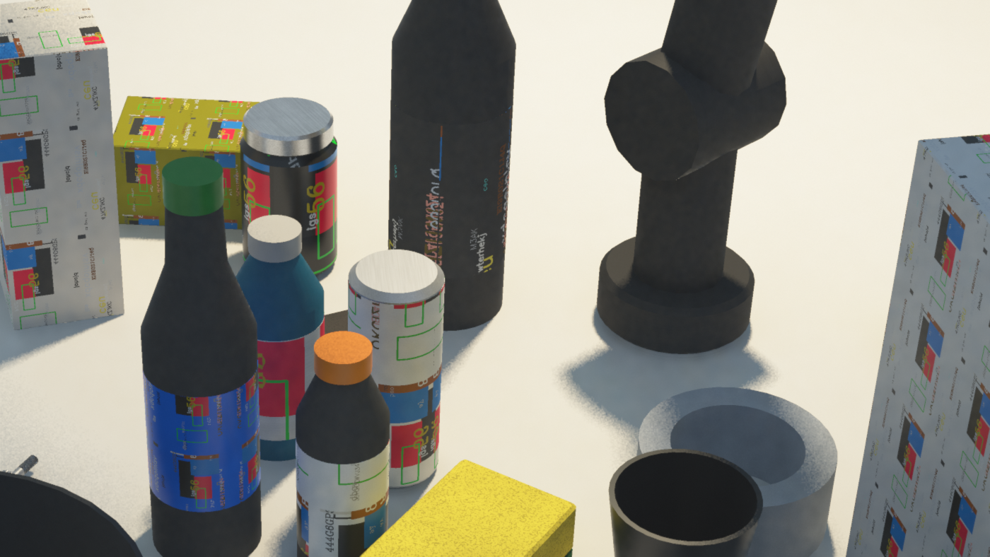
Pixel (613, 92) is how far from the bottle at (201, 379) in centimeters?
35cm

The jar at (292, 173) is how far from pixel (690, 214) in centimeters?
25cm

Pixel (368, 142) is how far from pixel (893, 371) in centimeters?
64cm

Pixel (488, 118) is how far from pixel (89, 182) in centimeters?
25cm

